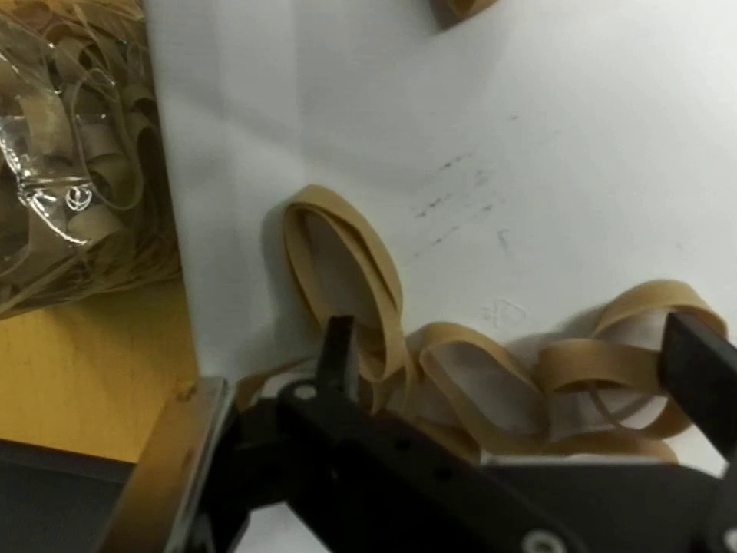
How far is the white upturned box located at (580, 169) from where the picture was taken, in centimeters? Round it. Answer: Approximately 16 cm.
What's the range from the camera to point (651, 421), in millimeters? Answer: Roughly 165 mm.
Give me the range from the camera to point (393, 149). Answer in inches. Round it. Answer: 6 in from the camera.
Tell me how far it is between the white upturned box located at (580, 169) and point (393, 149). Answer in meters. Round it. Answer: approx 0.05 m
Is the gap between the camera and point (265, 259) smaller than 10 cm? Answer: no
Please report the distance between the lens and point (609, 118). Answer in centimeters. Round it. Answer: That's 15 cm.
